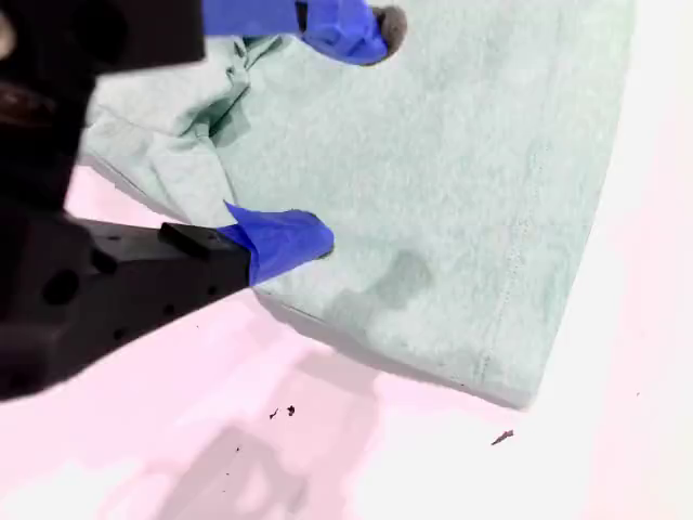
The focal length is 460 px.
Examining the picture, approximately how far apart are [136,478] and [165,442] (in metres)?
0.016

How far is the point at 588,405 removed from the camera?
134 mm

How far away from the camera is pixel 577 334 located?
0.140 metres

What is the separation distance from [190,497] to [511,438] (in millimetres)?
109

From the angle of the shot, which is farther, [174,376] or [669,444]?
[174,376]

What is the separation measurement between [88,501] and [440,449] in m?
0.130

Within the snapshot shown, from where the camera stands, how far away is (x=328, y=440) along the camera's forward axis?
15.2cm

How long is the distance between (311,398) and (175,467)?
5.6 centimetres

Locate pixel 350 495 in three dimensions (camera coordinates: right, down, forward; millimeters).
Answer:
(-6, 82, 145)

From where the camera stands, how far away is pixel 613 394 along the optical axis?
0.435ft

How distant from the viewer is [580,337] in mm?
140

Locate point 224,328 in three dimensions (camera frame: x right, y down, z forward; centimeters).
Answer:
(-5.6, 3.3, 17.9)

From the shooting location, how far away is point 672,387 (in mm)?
129

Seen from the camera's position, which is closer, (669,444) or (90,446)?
(669,444)

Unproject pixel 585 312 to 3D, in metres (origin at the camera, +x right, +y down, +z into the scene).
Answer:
(0.064, 0.021, 0.142)

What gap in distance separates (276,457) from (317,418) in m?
0.019

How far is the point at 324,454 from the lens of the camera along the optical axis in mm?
151

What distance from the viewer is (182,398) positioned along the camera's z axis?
0.174 metres

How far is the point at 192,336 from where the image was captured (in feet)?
0.598

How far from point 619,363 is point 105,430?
18.1 cm
